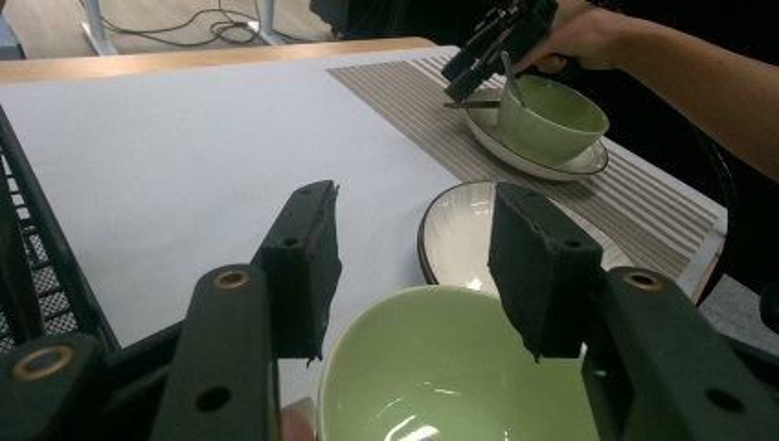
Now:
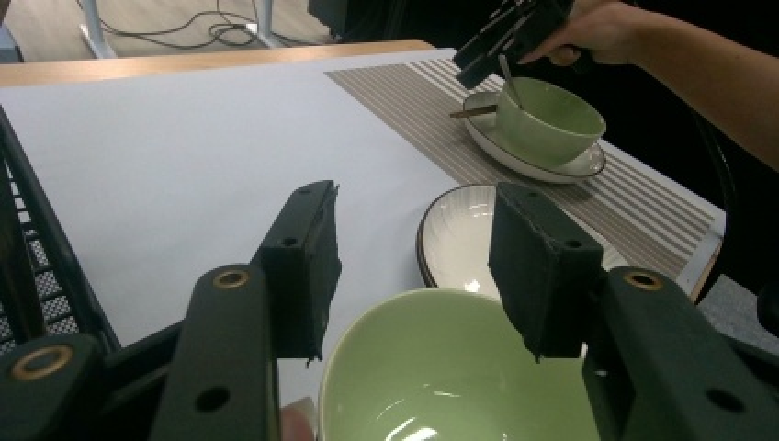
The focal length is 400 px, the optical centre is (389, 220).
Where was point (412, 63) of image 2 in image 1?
[413, 60]
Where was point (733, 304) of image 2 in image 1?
[736, 303]
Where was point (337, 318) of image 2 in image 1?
[337, 317]
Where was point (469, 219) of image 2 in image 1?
[470, 217]
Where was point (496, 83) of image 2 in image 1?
[499, 81]
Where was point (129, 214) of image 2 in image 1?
[129, 210]
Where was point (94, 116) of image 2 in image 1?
[95, 113]
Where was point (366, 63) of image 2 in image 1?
[368, 60]
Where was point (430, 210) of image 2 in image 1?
[432, 207]
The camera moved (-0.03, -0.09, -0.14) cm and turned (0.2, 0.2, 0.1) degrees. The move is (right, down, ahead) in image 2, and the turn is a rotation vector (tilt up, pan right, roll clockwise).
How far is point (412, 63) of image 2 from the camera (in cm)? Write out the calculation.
Same point in image 1: (413, 60)
Lens distortion: small
Corrected for the turn = (413, 60) rotated by (-0.2, -0.2, -0.1) degrees = (411, 62)
Disparity in x = 411 - 412 = -1 px, too small to triangulate
Depth by eye ≈ 61.8 cm
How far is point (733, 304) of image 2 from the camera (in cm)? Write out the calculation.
Same point in image 1: (736, 303)
Lens distortion: small
Corrected for the turn = (736, 303) rotated by (-0.2, -0.2, -0.1) degrees = (734, 304)
Disparity in x = 734 - 733 = 1 px, too small to triangulate
Depth by eye ≈ 154.2 cm
